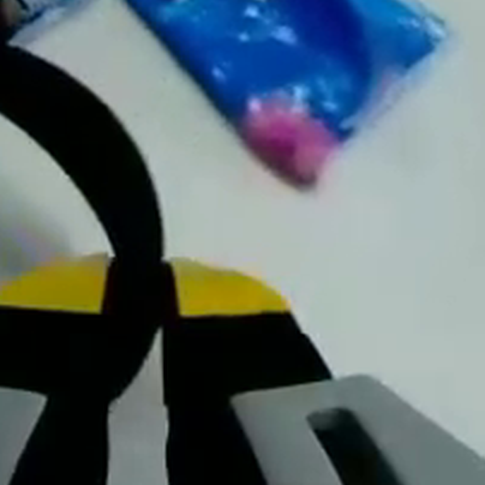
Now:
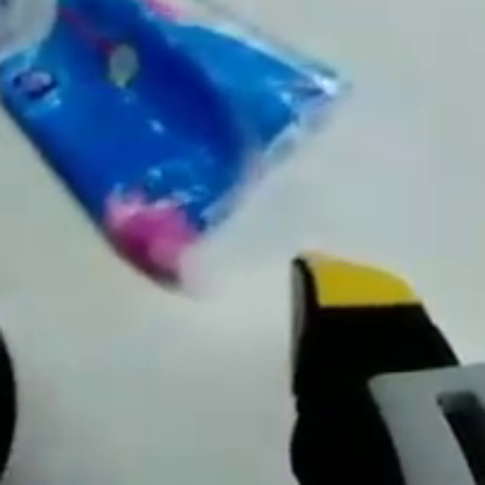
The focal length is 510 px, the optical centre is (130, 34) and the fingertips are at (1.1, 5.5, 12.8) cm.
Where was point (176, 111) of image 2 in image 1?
[313, 29]
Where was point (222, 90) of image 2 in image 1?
[362, 15]
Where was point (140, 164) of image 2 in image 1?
[278, 73]
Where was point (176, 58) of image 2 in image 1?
out of view
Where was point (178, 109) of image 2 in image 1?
[315, 27]
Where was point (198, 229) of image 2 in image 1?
[337, 138]
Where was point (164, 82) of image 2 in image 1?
[303, 1]
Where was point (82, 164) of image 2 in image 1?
[218, 67]
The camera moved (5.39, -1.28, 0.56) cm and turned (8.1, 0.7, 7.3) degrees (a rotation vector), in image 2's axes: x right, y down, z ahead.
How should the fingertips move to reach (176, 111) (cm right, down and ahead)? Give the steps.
In image 1: (313, 29)
Lens distortion: small
Without the rotation = (313, 29) rotated by (-8.1, -0.7, -7.3) degrees = (309, 78)
Shift in x = 309 - 176 = 133 px
Pixels from centre = 309 - 130 = 179 px
Depth = (focal length × move right - pixels from centre × move ahead) / shift = (510 × 5.39 - 179 × 0.56) / 133 = (2748.9 - 100.24) / 133 = 2648.66 / 133 = 19.9 cm
Right of the camera = (x - centre x) × depth / focal length = (176 - 130) × 19.9 / 510 = 1.8 cm
Down from the camera = (y - centre y) × depth / focal length = (111 - 34) × 19.9 / 510 = 3.0 cm
From the fingertips = (right, down, depth) - fingertips = (1.8, 3.0, 19.9) - (1.1, 5.5, 12.8) = (0.7, -2.5, 7.1) cm
Between the fingers? no
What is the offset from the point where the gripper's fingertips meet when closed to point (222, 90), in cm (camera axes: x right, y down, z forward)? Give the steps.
In image 1: (362, 15)
Lens distortion: too large to triangulate
Depth by eye ≈ 17.6 cm
Right of the camera = (x - centre x) × depth / focal length = (222 - 130) × 17.6 / 510 = 3.2 cm
Down from the camera = (y - centre y) × depth / focal length = (90 - 34) × 17.6 / 510 = 1.9 cm
From the fingertips = (right, down, depth) - fingertips = (3.2, 1.9, 17.6) - (1.1, 5.5, 12.8) = (2.1, -3.6, 4.8) cm
Between the fingers? no
